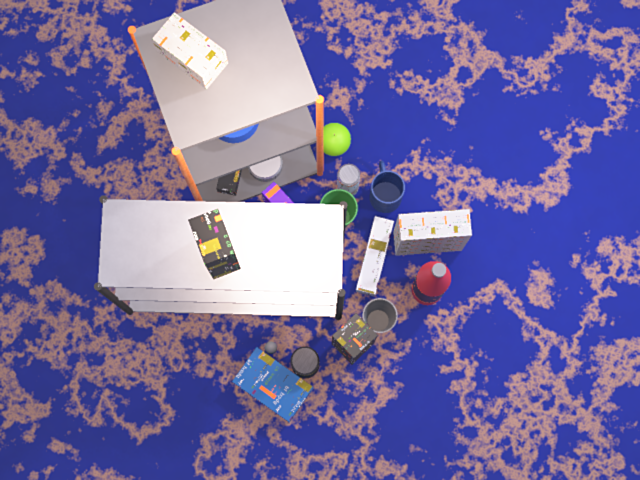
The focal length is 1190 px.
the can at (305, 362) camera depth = 2.71 m
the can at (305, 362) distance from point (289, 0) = 0.93 m
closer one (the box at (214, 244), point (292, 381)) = The box at (214, 244)
